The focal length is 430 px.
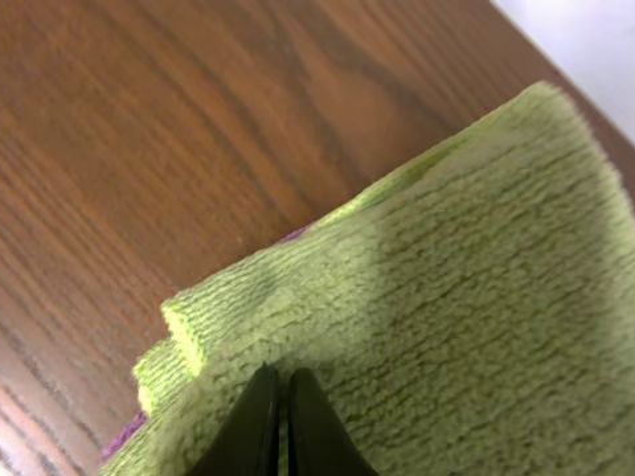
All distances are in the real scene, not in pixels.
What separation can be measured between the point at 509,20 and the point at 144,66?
18.1cm

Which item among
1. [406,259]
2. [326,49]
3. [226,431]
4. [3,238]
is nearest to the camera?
[226,431]

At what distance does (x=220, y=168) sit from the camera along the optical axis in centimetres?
17.0

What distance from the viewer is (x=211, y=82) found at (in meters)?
0.177

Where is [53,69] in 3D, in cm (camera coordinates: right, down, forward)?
(-10.7, -6.8, 16.4)

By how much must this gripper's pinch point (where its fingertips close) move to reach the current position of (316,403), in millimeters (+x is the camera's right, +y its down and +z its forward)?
(9, -5, -20)

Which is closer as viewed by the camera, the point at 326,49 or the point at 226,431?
the point at 226,431

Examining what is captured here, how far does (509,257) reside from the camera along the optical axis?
0.108 metres

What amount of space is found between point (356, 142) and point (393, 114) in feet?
0.076

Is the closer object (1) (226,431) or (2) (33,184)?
(1) (226,431)

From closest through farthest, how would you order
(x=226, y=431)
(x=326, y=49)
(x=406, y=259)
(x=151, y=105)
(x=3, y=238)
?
1. (x=226, y=431)
2. (x=406, y=259)
3. (x=3, y=238)
4. (x=151, y=105)
5. (x=326, y=49)

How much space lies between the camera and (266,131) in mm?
178

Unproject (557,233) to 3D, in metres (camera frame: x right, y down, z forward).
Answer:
(0.059, -0.001, 0.112)

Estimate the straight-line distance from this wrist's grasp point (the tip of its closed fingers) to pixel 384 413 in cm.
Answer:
2.4

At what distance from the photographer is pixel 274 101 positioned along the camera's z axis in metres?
0.182

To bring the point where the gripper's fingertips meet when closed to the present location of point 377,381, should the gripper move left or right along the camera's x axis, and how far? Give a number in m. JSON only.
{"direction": "right", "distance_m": 0.022}

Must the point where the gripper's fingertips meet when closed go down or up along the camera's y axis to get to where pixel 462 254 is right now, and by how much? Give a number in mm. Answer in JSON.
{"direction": "up", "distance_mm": 30}

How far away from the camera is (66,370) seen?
144 mm

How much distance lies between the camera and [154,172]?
164 mm

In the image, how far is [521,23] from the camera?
22.7 centimetres

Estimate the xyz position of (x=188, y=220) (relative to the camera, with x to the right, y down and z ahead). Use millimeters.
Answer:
(-50, -7, 163)

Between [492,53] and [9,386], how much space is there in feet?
0.825

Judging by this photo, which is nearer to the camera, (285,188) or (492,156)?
(492,156)

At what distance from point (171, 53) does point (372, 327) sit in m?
0.146

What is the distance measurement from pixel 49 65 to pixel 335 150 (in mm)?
122

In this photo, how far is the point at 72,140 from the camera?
160 millimetres
